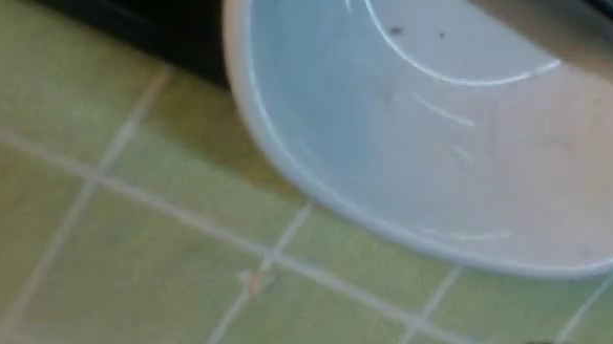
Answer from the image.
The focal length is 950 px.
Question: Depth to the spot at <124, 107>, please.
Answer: Approx. 18.9cm

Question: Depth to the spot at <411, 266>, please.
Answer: Approx. 23.3cm

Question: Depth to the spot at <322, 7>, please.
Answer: Approx. 18.5cm

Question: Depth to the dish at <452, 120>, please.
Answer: Approx. 20.7cm

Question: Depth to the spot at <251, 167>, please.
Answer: Approx. 20.5cm

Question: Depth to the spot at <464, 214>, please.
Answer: Approx. 20.5cm

